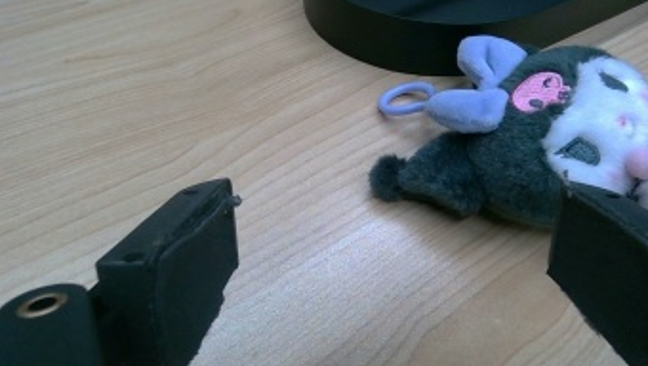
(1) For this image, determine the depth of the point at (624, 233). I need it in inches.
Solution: The point at (624, 233) sits about 2.7 in away.
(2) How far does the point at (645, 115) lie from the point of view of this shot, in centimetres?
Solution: It's 12.8 cm away.
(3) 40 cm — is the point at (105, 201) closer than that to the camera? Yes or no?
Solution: Yes.
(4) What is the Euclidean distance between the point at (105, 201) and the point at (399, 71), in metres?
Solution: They're about 0.149 m apart.
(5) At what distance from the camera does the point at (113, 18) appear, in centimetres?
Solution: Looks like 25.3 cm.
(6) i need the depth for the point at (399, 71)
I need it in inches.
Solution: I'd say 8.4 in.
